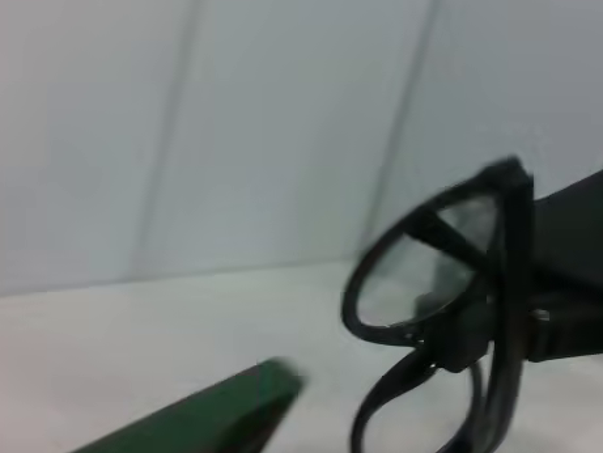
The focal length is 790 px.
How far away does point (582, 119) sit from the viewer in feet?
2.619

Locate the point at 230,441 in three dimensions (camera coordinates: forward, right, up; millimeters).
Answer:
(268, -24, -73)

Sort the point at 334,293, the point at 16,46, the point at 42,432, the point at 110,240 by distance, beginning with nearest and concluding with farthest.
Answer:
the point at 42,432
the point at 16,46
the point at 110,240
the point at 334,293

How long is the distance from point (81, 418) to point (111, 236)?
205mm

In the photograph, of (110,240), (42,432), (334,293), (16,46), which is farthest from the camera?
(334,293)

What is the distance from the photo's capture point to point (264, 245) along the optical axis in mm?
761

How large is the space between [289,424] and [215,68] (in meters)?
0.285

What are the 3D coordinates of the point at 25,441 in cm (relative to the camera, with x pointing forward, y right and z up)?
(35.8, -12.4, -9.7)

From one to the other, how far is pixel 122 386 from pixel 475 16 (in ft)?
1.918

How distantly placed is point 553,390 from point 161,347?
13.69 inches

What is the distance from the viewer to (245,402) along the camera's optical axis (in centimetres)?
27.5

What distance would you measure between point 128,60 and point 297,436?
26.8 centimetres

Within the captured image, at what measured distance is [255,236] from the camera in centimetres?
74.2

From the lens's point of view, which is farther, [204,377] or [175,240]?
[175,240]

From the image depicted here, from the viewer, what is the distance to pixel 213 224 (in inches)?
26.67

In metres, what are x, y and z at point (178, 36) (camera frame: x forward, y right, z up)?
(0.561, -0.086, 0.134)

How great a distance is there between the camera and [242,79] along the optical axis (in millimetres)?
642

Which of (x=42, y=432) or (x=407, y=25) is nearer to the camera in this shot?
(x=42, y=432)

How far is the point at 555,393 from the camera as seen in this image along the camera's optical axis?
66.7cm

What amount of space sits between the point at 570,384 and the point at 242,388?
50.9 cm

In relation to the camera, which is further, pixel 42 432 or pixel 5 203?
pixel 5 203

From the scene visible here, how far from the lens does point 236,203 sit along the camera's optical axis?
0.695 metres

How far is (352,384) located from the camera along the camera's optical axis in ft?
1.800
